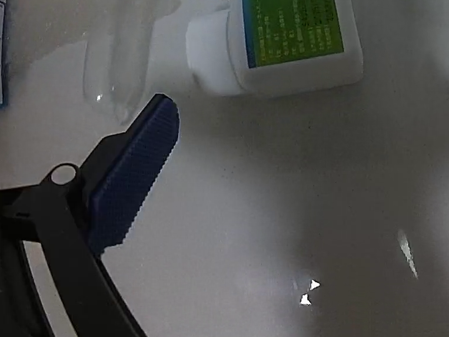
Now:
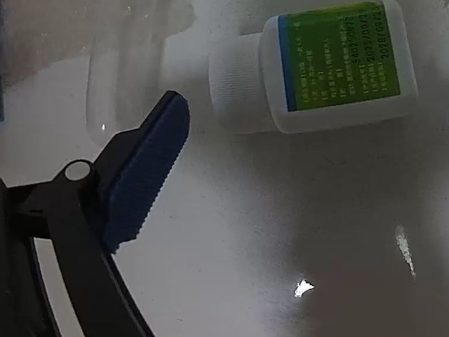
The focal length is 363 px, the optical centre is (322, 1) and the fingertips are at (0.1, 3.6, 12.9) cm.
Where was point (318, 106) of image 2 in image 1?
[273, 63]
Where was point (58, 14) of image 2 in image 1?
[61, 5]
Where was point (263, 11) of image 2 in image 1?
out of view
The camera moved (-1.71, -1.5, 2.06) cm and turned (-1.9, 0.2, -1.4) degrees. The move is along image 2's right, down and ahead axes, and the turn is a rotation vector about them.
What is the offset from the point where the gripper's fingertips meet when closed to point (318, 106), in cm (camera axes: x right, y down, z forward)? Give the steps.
In image 1: (273, 63)
Lens distortion: small
Corrected for the turn = (273, 63) rotated by (1.9, -0.2, 1.4) degrees = (271, 49)
Parallax in y = 49 − 106 = -57 px
Pixels from centre = 49 − 1 = 48 px
Depth = (focal length × move down − pixels from centre × move ahead) ÷ parallax = (363 × (-1.5) − 48 × 2.06) ÷ (-57) = (-544.5 − 98.88) ÷ (-57) = -643.38 ÷ (-57) = 11.3 cm
Right of the camera = (x − centre x) × depth ÷ focal length = (318 − 322) × 11.3 ÷ 363 = -0.1 cm
Down from the camera = (y − centre y) × depth ÷ focal length = (106 − 1) × 11.3 ÷ 363 = 3.3 cm
From the fingertips = (right, down, depth) − fingertips = (-0.1, 3.3, 11.3) − (0.1, 3.6, 12.9) = (-0.2, -0.3, -1.6) cm
Between the fingers? yes
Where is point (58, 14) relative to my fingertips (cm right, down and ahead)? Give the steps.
In image 1: (61, 5)
Lens distortion: too large to triangulate
Depth by eye ≈ 16.9 cm
Right of the camera ≈ -15.2 cm
Down from the camera ≈ 0.8 cm
From the fingertips = (right, down, depth) − fingertips = (-15.2, 0.8, 16.9) − (0.1, 3.6, 12.9) = (-15.3, -2.8, 4.0) cm
Between the fingers? no
